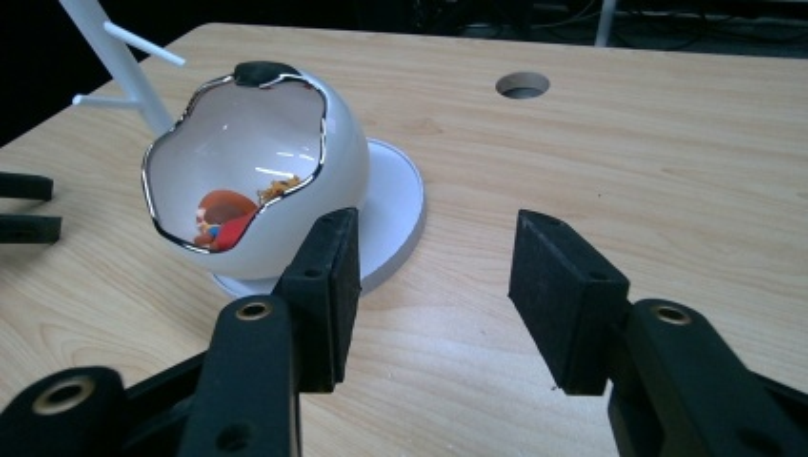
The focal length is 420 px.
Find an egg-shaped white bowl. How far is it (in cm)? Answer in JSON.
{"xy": [267, 128], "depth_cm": 29.3}
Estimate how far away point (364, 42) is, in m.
0.511
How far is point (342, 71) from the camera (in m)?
0.472
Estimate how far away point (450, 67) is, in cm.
43.7
